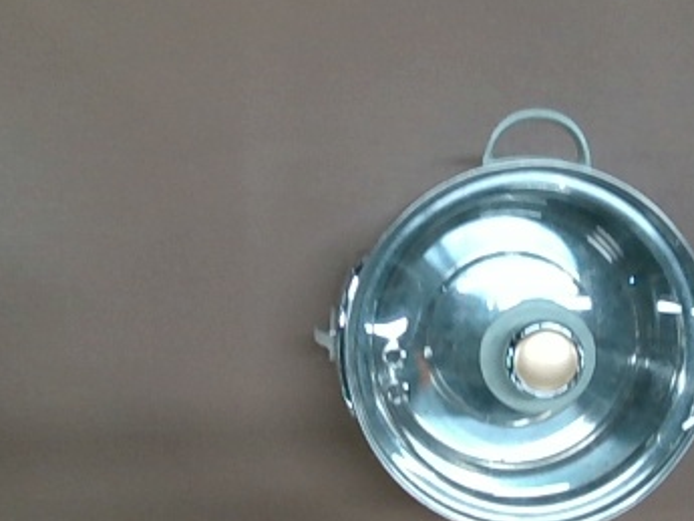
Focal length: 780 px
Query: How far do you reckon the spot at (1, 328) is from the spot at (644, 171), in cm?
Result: Roughly 52.8 cm
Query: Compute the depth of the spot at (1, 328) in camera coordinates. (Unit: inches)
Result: Roughly 25.5 in
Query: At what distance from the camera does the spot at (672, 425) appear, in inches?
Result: Roughly 19.0 in
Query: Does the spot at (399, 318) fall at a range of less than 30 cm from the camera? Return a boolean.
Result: False
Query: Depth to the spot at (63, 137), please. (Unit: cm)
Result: Roughly 64.6 cm
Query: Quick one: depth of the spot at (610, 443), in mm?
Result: Roughly 516 mm
